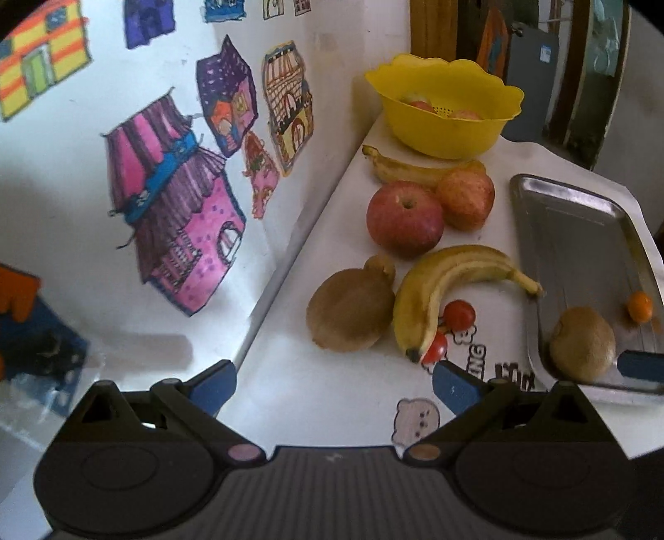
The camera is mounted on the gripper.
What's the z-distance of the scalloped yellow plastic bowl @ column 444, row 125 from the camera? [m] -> 0.307 metres
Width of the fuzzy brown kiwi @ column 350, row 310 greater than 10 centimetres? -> No
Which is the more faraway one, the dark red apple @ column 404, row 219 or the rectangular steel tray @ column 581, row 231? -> The rectangular steel tray
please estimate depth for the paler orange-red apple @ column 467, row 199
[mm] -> 258 millimetres
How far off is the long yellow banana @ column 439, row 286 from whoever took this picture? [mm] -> 217 millimetres
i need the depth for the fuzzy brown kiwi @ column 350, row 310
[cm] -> 20.4 centimetres
